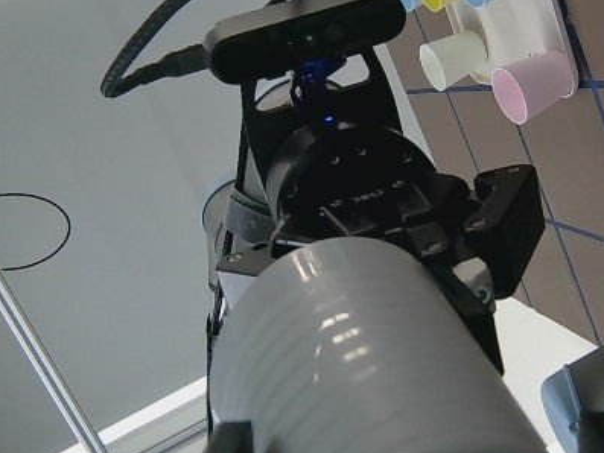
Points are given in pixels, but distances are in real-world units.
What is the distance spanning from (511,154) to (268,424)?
1.068 m

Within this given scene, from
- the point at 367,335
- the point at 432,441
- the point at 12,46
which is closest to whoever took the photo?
the point at 432,441

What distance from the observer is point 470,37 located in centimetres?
104.8

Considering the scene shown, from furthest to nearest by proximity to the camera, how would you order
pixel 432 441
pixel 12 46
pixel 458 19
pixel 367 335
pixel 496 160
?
pixel 12 46 > pixel 496 160 > pixel 458 19 > pixel 367 335 > pixel 432 441

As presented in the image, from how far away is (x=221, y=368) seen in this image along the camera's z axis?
18.0 centimetres

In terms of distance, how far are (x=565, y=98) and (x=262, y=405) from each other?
85.5cm

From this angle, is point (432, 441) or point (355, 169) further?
point (355, 169)

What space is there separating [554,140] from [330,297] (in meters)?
0.905

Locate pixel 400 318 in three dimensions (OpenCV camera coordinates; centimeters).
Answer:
(2.2, 2.1, 15.9)

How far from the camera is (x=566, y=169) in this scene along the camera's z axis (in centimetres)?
99.3

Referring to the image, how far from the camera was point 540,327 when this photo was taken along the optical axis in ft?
4.460

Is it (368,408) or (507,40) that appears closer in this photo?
(368,408)

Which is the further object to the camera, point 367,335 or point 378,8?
point 378,8

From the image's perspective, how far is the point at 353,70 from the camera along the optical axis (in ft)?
1.112

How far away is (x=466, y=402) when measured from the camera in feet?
0.456

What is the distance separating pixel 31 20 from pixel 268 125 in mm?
2113

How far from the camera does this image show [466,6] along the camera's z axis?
3.418 feet

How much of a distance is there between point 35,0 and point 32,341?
1.206m

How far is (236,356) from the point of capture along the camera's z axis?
0.173 meters

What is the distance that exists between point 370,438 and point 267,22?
8.27 inches

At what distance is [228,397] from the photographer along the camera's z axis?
16.9cm

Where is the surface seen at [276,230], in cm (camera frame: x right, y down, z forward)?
(-1.0, 0.1, 28.7)

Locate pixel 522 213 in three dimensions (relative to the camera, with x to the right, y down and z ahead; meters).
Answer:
(0.081, -0.005, 0.254)
